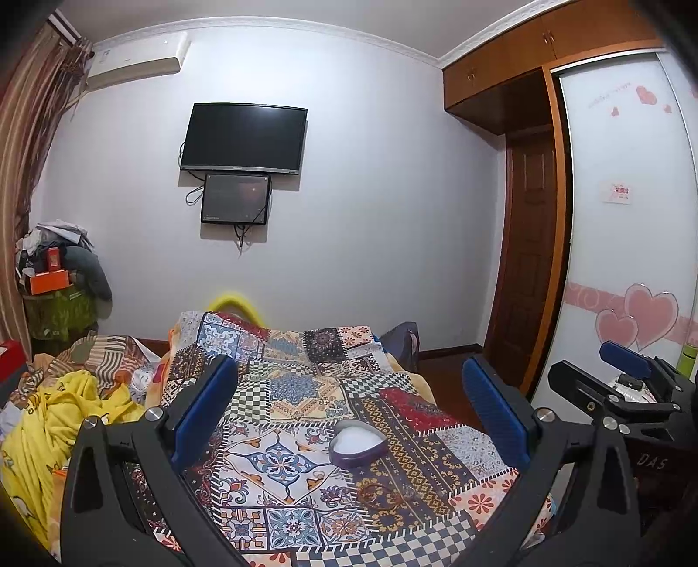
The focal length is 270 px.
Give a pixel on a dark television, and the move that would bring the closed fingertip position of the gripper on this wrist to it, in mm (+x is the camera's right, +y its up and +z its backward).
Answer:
(244, 138), offset (-614, 872, -1192)

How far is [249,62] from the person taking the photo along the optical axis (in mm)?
1254

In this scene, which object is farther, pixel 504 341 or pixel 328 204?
pixel 504 341

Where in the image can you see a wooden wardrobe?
(524, 57)

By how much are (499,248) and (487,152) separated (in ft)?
2.853

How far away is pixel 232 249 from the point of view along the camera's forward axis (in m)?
1.498

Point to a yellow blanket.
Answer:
(57,419)

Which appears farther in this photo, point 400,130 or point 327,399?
point 400,130

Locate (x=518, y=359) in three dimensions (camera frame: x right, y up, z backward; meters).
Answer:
(1.353, -0.630, -1.782)

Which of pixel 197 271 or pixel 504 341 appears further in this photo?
pixel 504 341

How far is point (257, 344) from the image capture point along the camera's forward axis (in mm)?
815

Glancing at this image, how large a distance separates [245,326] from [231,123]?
119.6cm

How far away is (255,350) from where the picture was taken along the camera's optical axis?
0.800 m

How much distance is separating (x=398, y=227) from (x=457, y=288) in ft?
2.454

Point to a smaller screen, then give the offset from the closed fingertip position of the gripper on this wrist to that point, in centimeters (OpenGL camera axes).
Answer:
(236, 199), offset (-64.6, 50.1, -124.9)

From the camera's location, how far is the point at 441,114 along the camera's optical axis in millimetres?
1750

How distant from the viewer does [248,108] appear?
128.7 centimetres

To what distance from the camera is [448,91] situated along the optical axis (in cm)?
165.1

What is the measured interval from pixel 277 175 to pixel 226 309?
866 millimetres

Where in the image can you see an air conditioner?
(138,59)

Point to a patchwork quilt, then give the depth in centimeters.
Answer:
[306, 393], 55.4 centimeters

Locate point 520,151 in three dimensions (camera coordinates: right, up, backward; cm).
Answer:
(145.4, 110.4, -174.9)

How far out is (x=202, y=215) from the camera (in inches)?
52.53
